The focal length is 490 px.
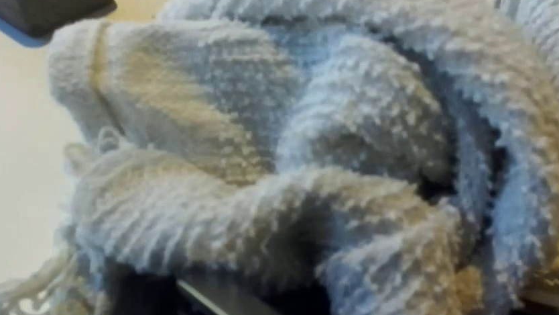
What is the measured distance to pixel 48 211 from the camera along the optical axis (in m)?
0.16

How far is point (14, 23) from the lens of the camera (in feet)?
0.73

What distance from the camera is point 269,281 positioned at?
9.6 cm

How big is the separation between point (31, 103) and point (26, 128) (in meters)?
0.01

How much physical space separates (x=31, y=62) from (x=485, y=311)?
20.0cm

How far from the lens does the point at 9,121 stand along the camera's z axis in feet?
0.62

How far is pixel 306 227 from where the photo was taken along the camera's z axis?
3.71 inches

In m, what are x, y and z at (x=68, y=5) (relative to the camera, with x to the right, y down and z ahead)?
(-0.095, -0.068, 0.226)

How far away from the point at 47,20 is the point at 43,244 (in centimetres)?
11.4

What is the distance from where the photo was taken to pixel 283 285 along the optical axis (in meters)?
0.10

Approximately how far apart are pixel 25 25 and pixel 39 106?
4.5cm

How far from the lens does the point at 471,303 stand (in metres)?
0.10

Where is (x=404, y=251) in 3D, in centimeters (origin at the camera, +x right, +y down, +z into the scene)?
(2.3, 1.7, 8.8)

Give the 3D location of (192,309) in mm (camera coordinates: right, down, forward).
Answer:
(-17, 29, 93)

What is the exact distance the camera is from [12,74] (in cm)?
20.6

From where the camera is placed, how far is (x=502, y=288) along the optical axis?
0.10 m
